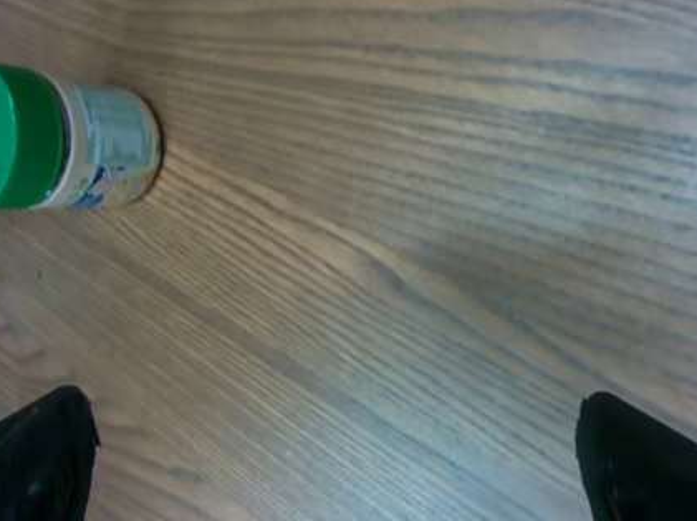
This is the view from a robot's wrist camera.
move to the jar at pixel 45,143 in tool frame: left by 0.133 m, up by 0.005 m, forward by 0.153 m
